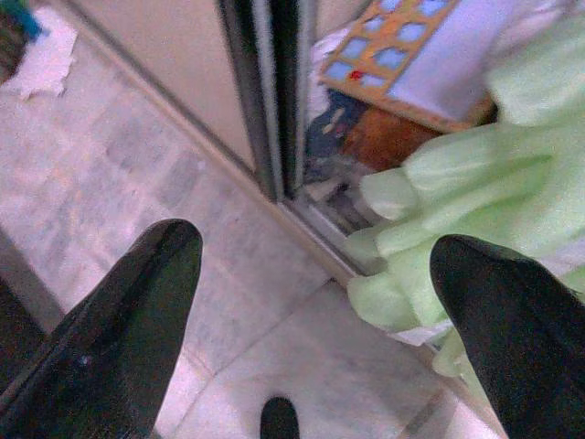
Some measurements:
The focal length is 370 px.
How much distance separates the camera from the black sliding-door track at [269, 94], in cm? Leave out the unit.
37.4

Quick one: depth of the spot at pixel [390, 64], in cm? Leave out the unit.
39.4

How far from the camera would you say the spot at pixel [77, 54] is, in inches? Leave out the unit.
33.9

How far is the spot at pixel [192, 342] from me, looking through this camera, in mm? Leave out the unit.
685

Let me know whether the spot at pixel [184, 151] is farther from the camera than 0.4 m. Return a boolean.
true

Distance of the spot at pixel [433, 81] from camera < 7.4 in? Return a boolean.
false

